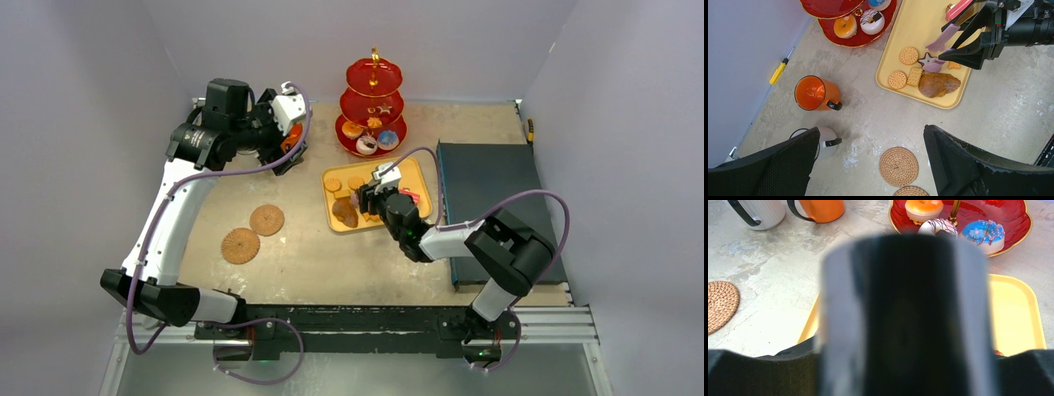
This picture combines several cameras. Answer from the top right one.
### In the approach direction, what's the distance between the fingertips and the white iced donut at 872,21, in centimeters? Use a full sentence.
In the pointing direction, the distance still to close between the jaws and the white iced donut at 872,21 is 39.2 cm.

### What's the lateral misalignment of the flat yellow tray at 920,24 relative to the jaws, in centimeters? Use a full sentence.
Laterally, the flat yellow tray at 920,24 lies away from the gripper tips by 10.6 cm right.

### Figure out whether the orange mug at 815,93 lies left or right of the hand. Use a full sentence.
Horizontally, the orange mug at 815,93 is offset from the gripper to the left.

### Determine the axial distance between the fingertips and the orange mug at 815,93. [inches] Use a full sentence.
Only counting the approach direction, the orange mug at 815,93 is forward of the fingertip plane by 9.9 in.

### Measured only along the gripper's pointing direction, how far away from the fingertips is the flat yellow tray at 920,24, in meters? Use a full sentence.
The fingertips would draw level with the flat yellow tray at 920,24 after a forward move of 0.377 m.

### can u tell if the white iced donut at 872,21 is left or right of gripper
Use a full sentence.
The white iced donut at 872,21 is positioned to the gripper's left.

